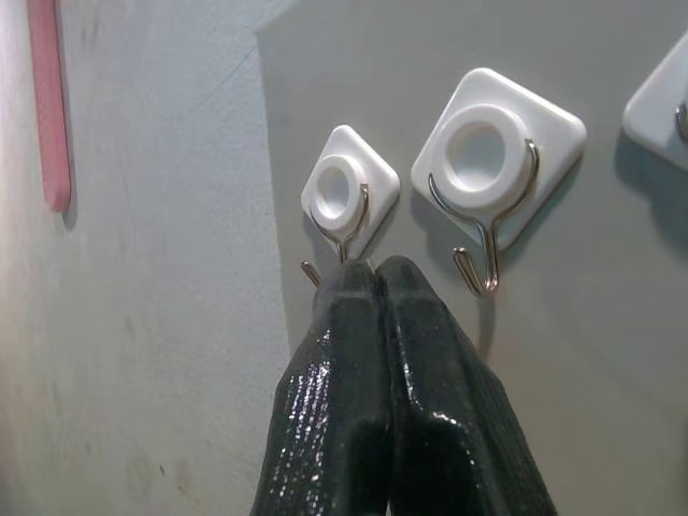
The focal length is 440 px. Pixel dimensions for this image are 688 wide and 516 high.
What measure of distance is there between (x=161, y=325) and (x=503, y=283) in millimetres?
281

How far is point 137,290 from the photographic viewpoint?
35.9 cm

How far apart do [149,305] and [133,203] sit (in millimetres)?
82

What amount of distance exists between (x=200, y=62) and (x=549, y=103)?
209 mm

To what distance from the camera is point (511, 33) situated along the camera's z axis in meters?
0.121

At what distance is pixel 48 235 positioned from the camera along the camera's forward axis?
55.5 cm

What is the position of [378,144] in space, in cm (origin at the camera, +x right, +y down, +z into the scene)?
(1.3, -4.0, 16.0)

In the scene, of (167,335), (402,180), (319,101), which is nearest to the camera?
(402,180)

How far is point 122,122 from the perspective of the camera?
1.135ft

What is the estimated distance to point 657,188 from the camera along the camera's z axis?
3.89 inches

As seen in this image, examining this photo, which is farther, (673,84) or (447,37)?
(447,37)

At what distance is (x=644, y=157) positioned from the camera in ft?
0.327

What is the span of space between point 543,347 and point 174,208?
0.812 ft

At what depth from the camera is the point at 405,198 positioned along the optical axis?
15.1 centimetres

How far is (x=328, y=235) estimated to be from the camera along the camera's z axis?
0.564 ft

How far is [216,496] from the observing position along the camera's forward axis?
0.289 meters

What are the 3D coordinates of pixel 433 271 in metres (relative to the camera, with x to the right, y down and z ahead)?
(0.030, 0.006, 0.147)

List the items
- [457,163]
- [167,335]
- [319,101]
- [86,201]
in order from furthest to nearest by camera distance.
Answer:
[86,201] > [167,335] > [319,101] > [457,163]

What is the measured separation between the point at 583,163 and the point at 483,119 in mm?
28

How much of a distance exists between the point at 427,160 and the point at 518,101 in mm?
32

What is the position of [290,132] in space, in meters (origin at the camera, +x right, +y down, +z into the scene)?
(-0.024, -0.054, 0.198)

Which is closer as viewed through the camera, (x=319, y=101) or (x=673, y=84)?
(x=673, y=84)
